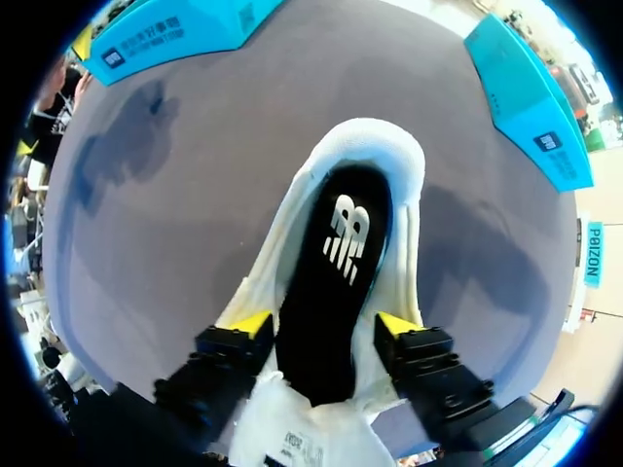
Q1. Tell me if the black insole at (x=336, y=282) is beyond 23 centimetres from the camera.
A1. no

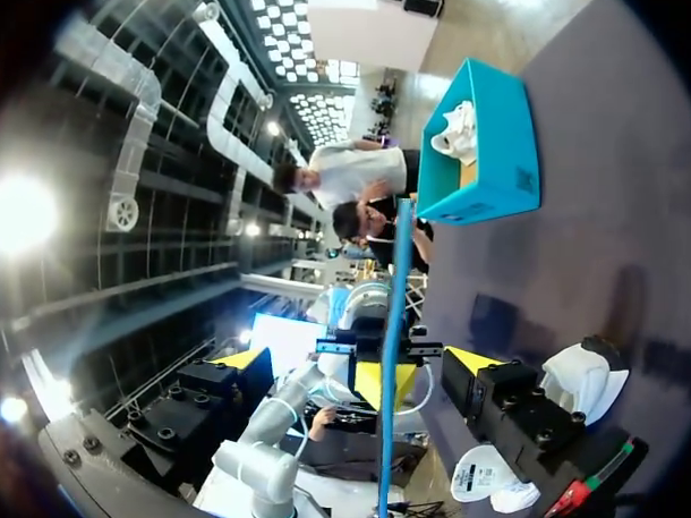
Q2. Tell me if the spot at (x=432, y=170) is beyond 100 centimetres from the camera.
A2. no

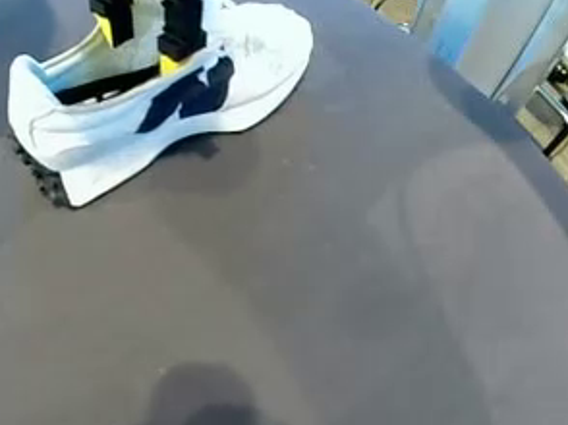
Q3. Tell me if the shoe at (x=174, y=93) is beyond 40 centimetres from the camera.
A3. no

